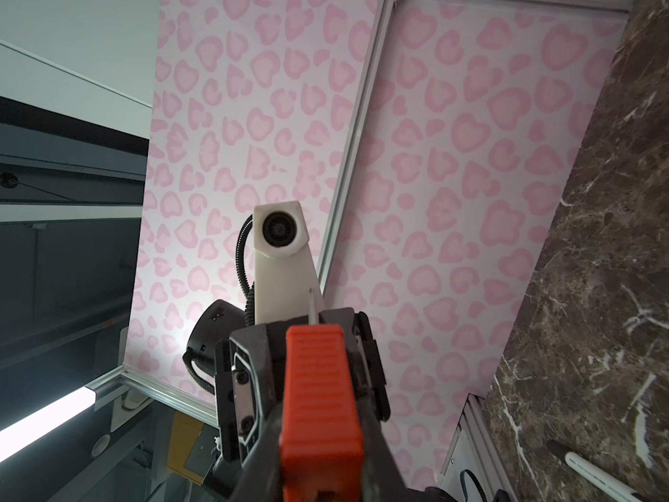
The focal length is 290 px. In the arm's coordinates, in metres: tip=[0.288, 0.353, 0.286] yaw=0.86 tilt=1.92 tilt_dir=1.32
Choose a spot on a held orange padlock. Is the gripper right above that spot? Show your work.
Held orange padlock: pixel (319, 398)
Going straight down, the gripper lands at: (315, 419)
Error right in the picture ~ 0.001 m
Error up in the picture ~ -0.021 m (measured in the arm's xy plane; from this camera angle, the point appears above the landing spot)
Picture right, in the arm's axes = (cos(yaw), sin(yaw)) = (cos(0.86), sin(0.86)) = (0.652, 0.758)
Picture up, in the arm's axes = (-sin(yaw), cos(yaw)) = (-0.758, 0.652)
Move = error right * picture right + error up * picture up = 0.001 * (0.652, 0.758) + (-0.021) * (-0.758, 0.652) = (0.017, -0.013) m
Target = tip + move = (0.288, 0.353) + (0.017, -0.013) = (0.305, 0.340) m
Length of the move = sqrt(0.017**2 + (-0.013)**2) = 0.021 m
Lined up (within 0.02 m)? 0.021 >= 0.02, so no
